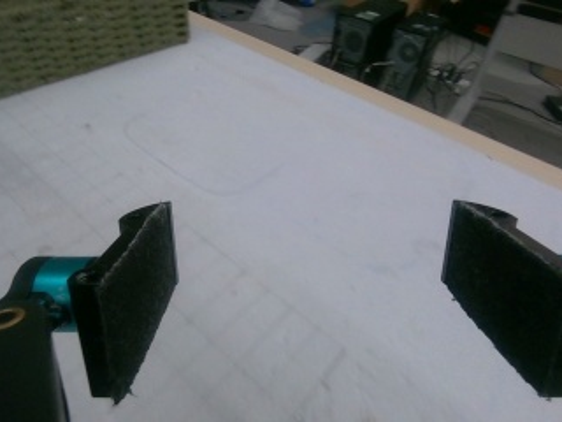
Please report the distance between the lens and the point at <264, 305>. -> Approximately 23.3 cm.
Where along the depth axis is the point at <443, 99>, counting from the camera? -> Approximately 190.8 cm.
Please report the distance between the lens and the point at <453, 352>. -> Approximately 22.4 cm.
